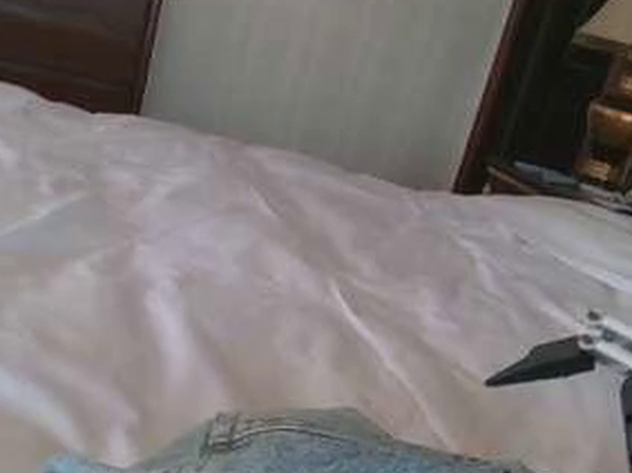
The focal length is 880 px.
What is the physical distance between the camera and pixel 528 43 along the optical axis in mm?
3877

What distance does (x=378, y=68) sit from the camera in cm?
383.1

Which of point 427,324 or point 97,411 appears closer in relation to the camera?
point 97,411

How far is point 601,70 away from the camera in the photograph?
3.92 m

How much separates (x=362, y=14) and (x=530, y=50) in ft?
2.46

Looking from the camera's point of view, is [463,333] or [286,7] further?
[286,7]

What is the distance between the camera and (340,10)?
3713mm

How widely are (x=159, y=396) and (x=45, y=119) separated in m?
0.90

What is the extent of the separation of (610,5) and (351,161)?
1465mm

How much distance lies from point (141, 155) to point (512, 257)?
0.62 m

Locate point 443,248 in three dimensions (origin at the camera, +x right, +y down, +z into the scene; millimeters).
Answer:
(199, 22, 1392)

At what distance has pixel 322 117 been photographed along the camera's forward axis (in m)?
3.82

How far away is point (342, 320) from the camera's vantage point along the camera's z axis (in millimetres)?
897

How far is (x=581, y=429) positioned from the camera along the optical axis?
0.80 metres

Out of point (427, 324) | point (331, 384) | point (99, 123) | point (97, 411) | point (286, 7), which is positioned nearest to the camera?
point (97, 411)

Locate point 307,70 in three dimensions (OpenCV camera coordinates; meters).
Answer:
(-0.039, -0.685, 3.743)

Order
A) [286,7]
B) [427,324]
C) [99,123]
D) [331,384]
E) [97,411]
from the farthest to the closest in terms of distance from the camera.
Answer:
[286,7]
[99,123]
[427,324]
[331,384]
[97,411]

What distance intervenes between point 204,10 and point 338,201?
230.2 centimetres

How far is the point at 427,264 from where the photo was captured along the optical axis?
1.25m

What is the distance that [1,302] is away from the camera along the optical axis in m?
0.70

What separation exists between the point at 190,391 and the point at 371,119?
330.8 centimetres

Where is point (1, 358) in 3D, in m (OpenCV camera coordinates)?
(-0.220, 0.086, 0.604)
